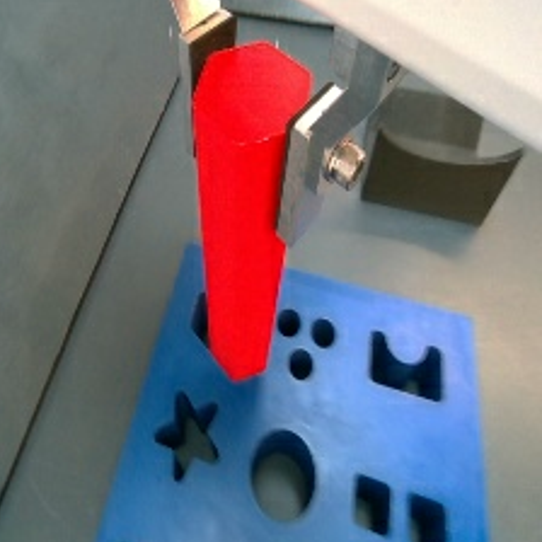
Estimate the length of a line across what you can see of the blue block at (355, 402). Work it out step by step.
True size ≈ 23.2 cm
Edge pixels: (139, 402), (477, 402)
Apparent size = 477 - 139 = 338 px
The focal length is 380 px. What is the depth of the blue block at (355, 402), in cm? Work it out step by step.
Depth = focal length × true size / apparent size = 380 × 23.2 / 338 = 26.1 cm
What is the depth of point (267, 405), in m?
0.262
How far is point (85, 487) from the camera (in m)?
0.292
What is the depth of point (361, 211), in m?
0.392
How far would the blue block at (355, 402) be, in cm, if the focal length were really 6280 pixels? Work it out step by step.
Depth = focal length × true size / apparent size = 6280 × 23.2 / 338 = 431.1 cm
